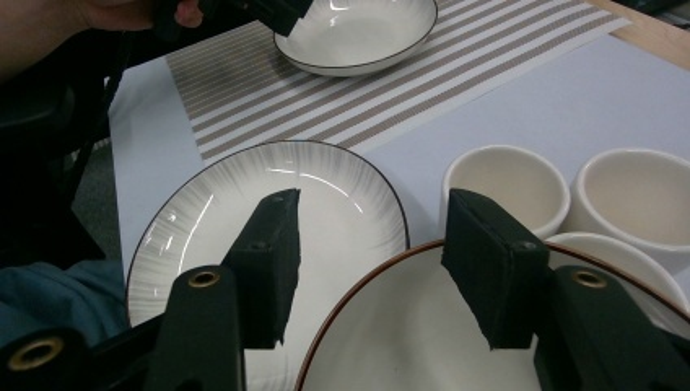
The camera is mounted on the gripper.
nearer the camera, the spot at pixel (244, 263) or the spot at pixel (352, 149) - The spot at pixel (244, 263).
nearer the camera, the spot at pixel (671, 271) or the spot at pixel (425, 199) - The spot at pixel (671, 271).
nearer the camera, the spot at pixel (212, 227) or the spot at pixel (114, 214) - The spot at pixel (212, 227).
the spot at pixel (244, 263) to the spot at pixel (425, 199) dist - 0.22 meters.
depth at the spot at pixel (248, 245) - 0.07 meters.
